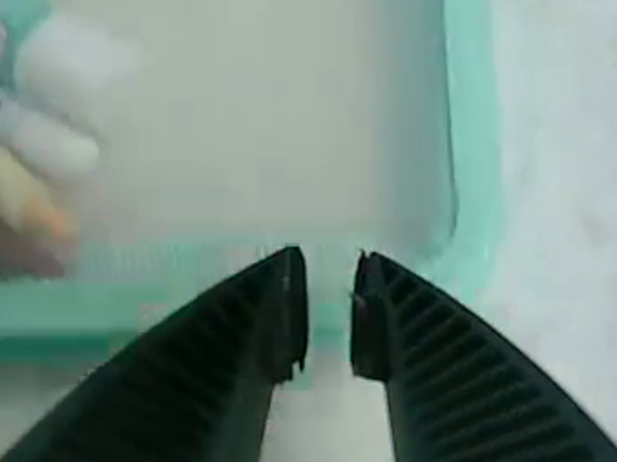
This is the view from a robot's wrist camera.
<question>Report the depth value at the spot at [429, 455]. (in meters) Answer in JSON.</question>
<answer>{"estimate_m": 0.094}</answer>
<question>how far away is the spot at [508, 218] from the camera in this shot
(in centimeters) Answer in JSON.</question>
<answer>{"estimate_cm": 17.1}</answer>
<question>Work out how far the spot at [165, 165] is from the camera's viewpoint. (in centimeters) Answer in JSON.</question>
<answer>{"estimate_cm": 18.1}</answer>
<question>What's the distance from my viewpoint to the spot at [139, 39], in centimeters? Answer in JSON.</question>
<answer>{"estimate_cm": 19.1}</answer>
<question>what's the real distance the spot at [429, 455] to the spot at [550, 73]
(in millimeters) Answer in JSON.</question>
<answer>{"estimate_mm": 112}</answer>
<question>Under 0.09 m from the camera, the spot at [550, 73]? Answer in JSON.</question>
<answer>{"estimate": false}</answer>
